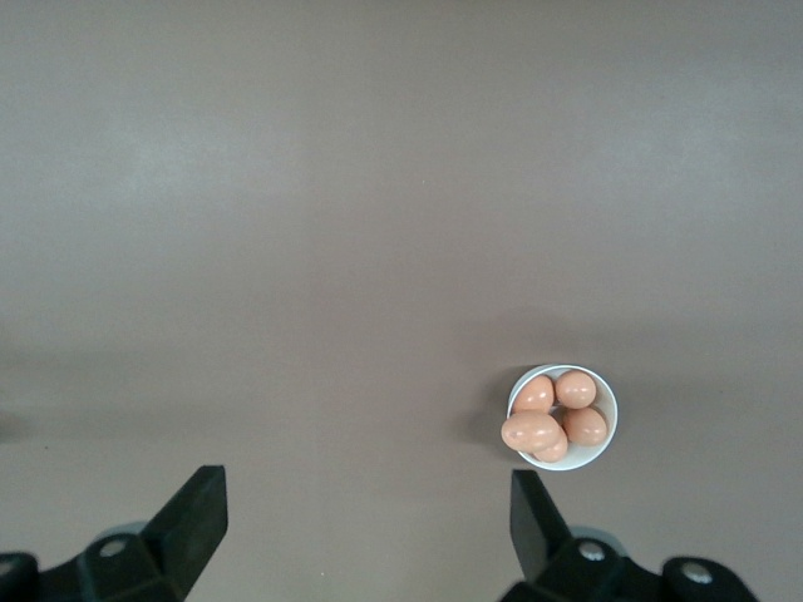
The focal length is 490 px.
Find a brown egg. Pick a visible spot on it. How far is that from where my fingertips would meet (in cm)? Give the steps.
Where the fingertips would meet: pixel (372, 479), depth ≈ 16.4 cm
Brown egg: pixel (536, 395), depth ≈ 51.7 cm
Forward = object depth − fingertip depth = 51.7 − 16.4 = 35.3 cm
Right of the fingertips ≈ 15.1 cm
Down from the fingertips ≈ 3.9 cm
Total distance = √(forward² + right² + down²) = √(35.3² + 15.1² + 3.9²) = 38.6 cm
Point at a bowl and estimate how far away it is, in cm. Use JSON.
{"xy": [579, 457], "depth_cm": 52.9}
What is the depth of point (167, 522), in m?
0.116
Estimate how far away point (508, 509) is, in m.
0.582
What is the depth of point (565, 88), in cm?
50.6
